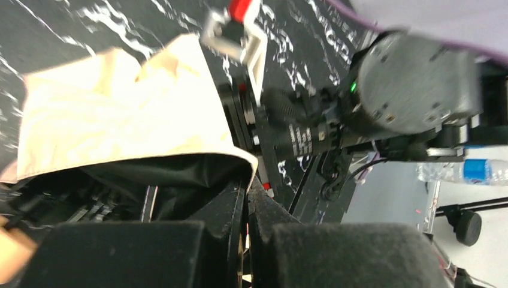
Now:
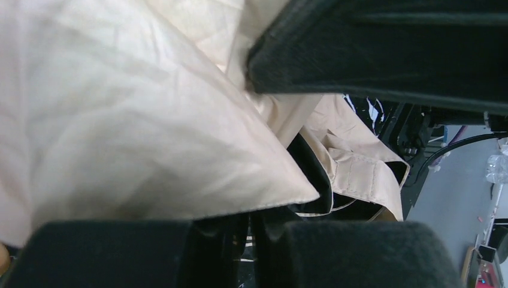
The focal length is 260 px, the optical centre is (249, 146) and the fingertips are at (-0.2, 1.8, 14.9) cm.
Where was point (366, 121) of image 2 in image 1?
[293, 164]
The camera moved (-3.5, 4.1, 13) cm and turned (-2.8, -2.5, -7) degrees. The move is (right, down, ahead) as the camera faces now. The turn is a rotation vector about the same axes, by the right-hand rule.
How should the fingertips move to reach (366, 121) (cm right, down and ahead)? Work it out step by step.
Same point in image 1: (293, 164)
Lens distortion: small
Corrected for the turn = (293, 164) rotated by (2.8, 2.5, 7) degrees = (303, 157)
Shift in x = 303 − 366 = -63 px
Pixels from centre = 303 − 249 = 54 px
Depth = (focal length × move right − pixels from centre × move ahead) / shift = (260 × (-3.5) − 54 × 13) / (-63) = (-910 − 702) / (-63) = -1612 / (-63) = 25.6 cm
Right of the camera = (x − centre x) × depth / focal length = (366 − 249) × 25.6 / 260 = 11.5 cm
Down from the camera = (y − centre y) × depth / focal length = (121 − 146) × 25.6 / 260 = -2.5 cm
Offset = (right, down, depth) − fingertips = (11.5, -2.5, 25.6) − (-0.2, 1.8, 14.9) = (11.7, -4.3, 10.7) cm
Between the fingers? no
